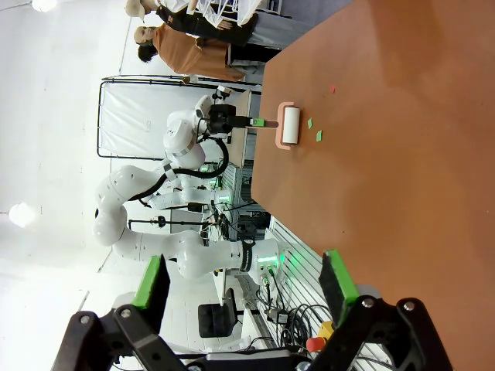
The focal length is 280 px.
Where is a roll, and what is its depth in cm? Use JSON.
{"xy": [291, 115], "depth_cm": 77.7}
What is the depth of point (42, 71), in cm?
255.1
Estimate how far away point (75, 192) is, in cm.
294.6
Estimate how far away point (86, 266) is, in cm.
300.9
